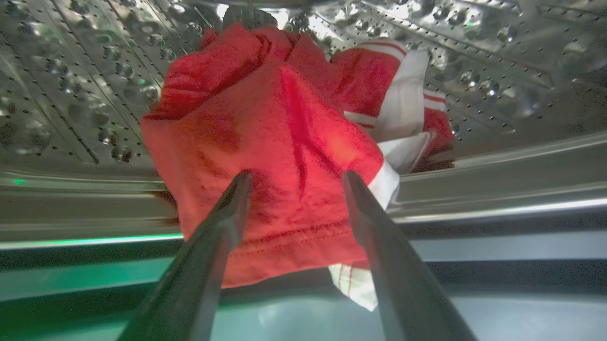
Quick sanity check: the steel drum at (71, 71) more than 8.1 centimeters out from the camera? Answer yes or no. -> Yes.
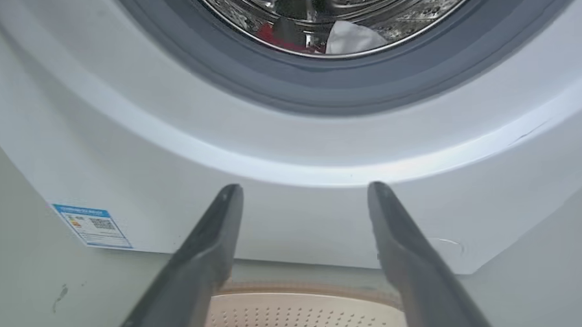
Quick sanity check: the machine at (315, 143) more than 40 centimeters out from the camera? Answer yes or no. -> No.
